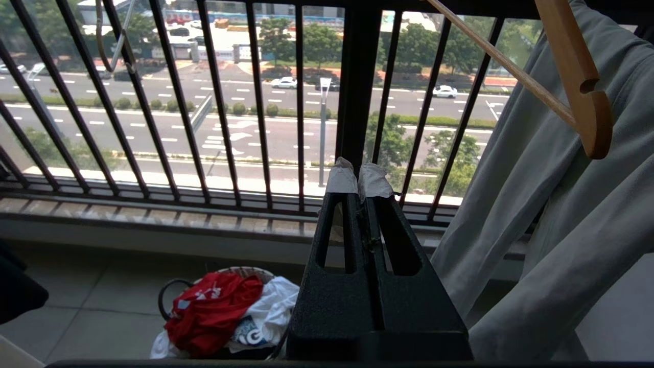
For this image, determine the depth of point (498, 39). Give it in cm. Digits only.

91.1

